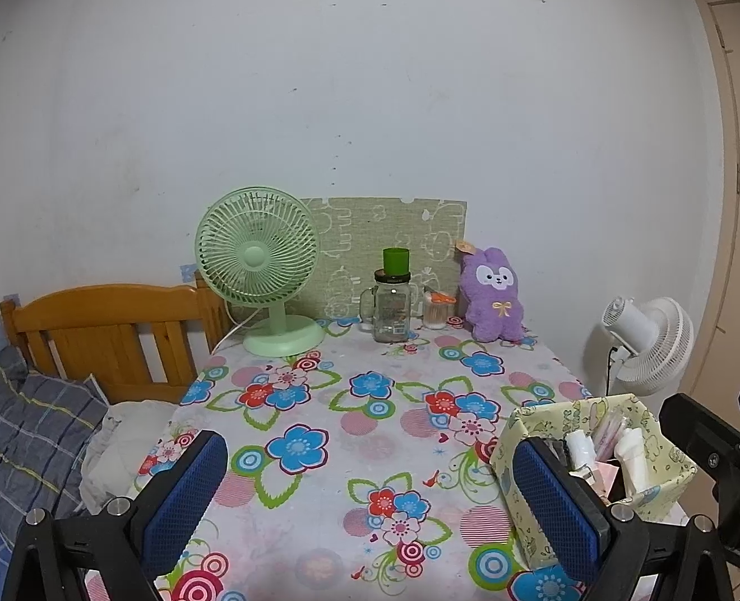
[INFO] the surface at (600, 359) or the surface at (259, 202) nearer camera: the surface at (259, 202)
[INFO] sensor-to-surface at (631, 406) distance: 334 mm
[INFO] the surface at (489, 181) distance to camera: 739 mm
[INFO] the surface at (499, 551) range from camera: 259 mm
